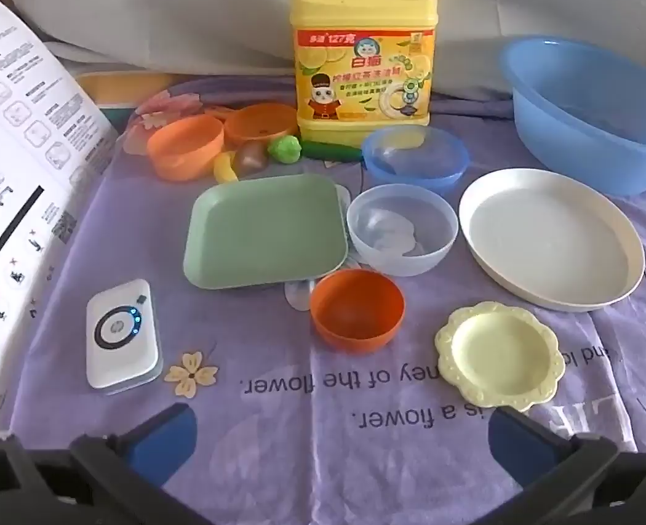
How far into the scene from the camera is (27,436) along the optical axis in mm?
285

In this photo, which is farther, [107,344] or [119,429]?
[107,344]

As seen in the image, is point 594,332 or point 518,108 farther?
point 518,108

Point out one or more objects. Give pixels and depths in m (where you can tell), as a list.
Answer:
- large white round plate (552, 241): 0.397 m
- yellow detergent jug (365, 41): 0.417 m
- clear bowl (402, 229)
- blue basin (604, 115): 0.543 m
- small yellow scalloped plate (501, 355): 0.314 m
- orange bowl (358, 309): 0.335 m

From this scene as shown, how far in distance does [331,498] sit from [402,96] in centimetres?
39.3

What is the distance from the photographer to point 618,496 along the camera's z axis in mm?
71

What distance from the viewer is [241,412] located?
0.30 meters

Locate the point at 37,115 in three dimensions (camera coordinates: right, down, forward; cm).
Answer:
(-37.8, -20.1, 49.7)

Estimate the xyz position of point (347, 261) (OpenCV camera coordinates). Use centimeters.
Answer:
(2.1, -0.1, 39.0)

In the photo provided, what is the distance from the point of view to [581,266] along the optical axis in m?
0.37

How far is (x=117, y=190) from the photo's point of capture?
0.48 metres

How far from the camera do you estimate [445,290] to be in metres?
0.36

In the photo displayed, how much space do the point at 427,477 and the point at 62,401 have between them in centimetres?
27.7

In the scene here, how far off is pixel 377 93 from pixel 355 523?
40.1cm

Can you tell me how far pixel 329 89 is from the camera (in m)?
0.46

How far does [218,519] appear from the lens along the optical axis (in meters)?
0.24

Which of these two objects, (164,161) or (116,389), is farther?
(164,161)

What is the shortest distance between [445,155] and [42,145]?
0.49m
